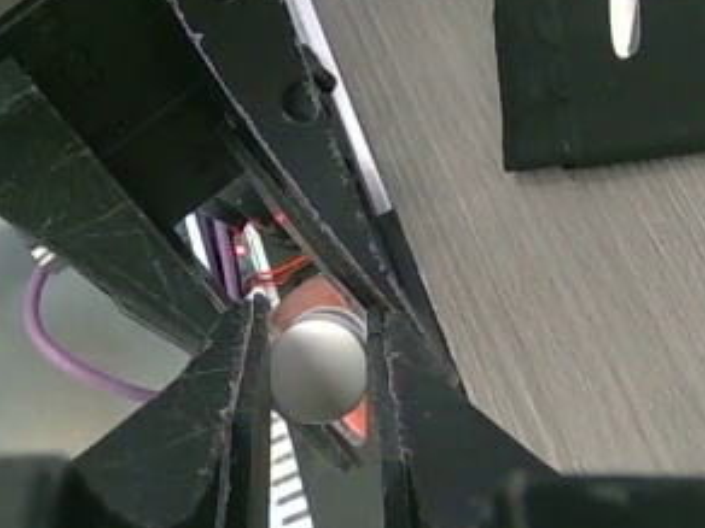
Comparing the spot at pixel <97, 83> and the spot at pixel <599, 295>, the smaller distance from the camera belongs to the spot at pixel <97, 83>.
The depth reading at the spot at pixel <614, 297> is 48.1cm.
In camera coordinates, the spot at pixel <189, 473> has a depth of 8.1cm.
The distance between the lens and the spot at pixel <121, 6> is 17.4cm.
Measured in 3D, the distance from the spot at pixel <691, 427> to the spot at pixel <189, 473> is 41.4cm.
